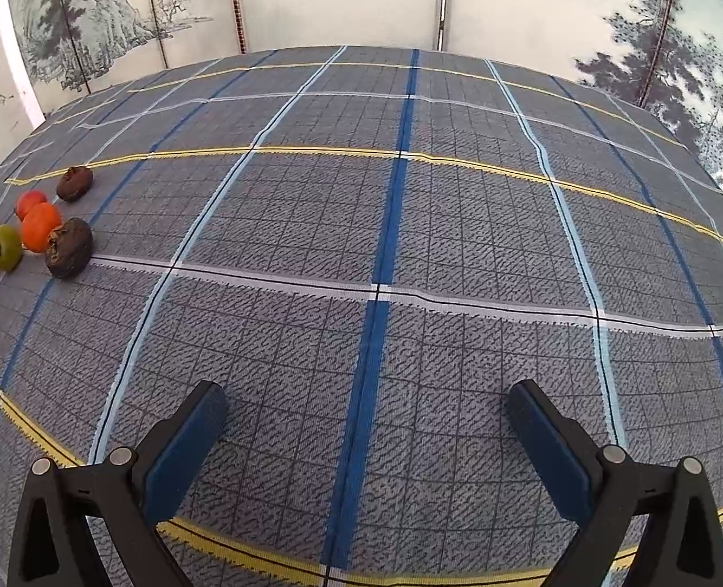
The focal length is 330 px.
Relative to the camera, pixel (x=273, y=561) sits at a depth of 80 millimetres.
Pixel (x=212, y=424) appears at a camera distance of 96 millimetres.
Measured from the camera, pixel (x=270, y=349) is 126 millimetres away.
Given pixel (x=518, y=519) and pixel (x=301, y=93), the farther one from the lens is pixel (x=301, y=93).
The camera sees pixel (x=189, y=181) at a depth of 196 millimetres.
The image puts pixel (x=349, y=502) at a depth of 93 millimetres.
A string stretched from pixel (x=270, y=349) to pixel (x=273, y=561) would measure 81 millimetres.
